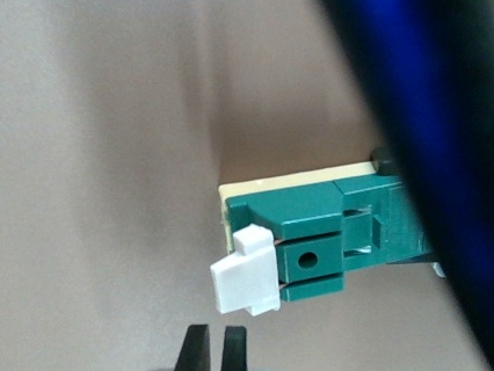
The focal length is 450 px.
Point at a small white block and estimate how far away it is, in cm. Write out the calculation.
Pixel: (245, 277)
Edge pixels: (239, 231), (248, 310)
Size in the image = √((248 - 239)² + (310 - 231)²) = 80 px
Actual size ≈ 3.4 cm
Distance from the camera = focal length × actual size / size in the image = 450 × 3.4 / 80 = 19.1 cm
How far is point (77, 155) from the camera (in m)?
0.205
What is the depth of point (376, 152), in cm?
22.4
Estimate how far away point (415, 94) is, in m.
0.183
